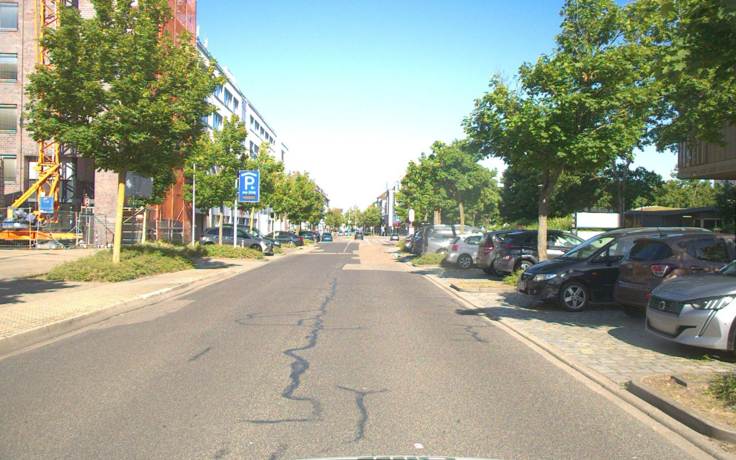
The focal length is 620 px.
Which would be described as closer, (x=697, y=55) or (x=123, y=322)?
(x=697, y=55)

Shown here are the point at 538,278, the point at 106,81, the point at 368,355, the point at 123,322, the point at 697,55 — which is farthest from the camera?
the point at 106,81

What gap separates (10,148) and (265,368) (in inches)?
1605

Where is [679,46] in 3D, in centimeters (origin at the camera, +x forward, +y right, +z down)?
(645, 318, -178)

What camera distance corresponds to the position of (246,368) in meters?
6.77

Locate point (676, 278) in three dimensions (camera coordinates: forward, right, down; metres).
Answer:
(8.64, 4.21, 0.70)

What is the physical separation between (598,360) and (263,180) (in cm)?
3338

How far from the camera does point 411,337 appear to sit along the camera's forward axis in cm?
897

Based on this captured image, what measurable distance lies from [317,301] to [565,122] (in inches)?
291

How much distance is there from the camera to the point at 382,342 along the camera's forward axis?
8.52m

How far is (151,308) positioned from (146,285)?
3.14 meters

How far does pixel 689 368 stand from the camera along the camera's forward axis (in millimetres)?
6773

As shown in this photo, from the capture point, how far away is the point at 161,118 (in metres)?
16.3

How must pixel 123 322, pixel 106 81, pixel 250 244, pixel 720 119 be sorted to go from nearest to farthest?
1. pixel 123 322
2. pixel 106 81
3. pixel 720 119
4. pixel 250 244

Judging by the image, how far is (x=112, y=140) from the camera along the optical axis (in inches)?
627

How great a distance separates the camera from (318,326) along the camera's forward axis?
10.0 meters

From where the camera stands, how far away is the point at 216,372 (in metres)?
6.62

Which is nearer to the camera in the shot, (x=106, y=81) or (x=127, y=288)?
(x=127, y=288)

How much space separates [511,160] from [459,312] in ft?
22.6

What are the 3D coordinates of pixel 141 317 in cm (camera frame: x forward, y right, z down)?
(1092, -410, 154)

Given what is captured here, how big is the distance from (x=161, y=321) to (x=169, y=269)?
9.95 metres

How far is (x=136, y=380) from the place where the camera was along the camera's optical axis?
6205 millimetres

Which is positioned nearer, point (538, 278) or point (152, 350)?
point (152, 350)
